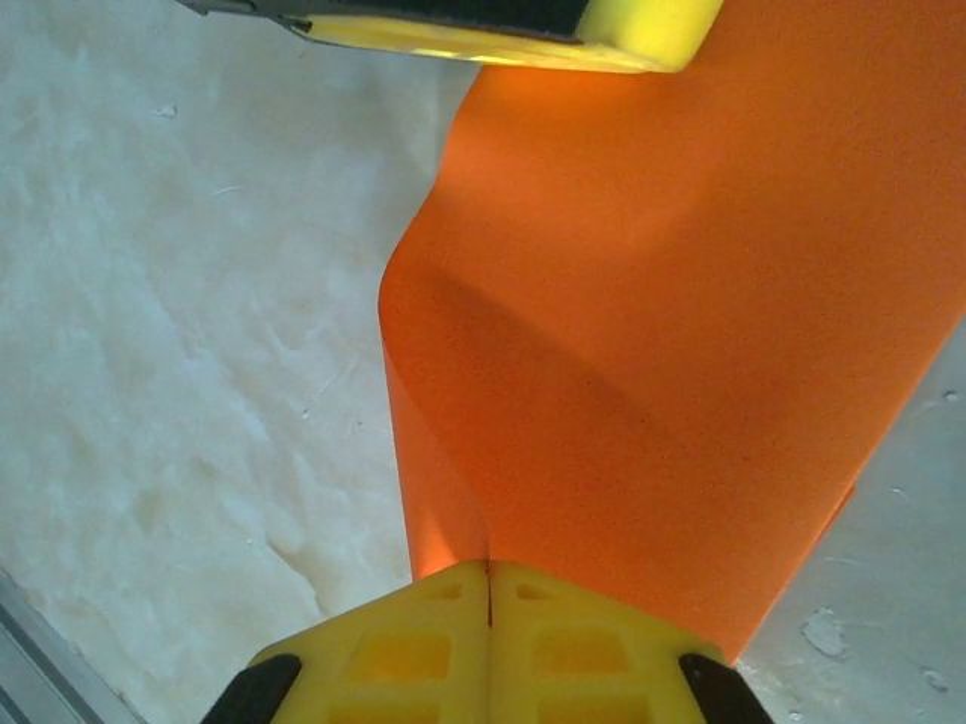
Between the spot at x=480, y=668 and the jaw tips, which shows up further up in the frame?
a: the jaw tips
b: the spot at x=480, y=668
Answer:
a: the jaw tips
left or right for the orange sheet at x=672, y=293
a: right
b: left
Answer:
a: right
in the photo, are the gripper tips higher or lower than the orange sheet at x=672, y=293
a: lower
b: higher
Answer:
a: lower
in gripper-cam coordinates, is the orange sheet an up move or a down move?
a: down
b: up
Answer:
b: up
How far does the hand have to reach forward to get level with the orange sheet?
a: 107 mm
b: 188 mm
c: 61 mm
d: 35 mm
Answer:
d: 35 mm
